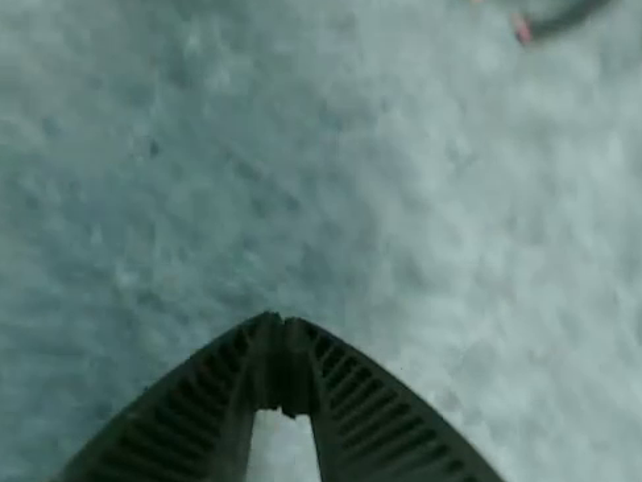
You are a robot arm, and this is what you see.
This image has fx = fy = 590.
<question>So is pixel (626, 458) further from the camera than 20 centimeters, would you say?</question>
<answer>no</answer>
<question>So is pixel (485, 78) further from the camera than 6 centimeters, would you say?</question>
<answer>yes</answer>
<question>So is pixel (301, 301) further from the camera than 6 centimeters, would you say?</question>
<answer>yes</answer>
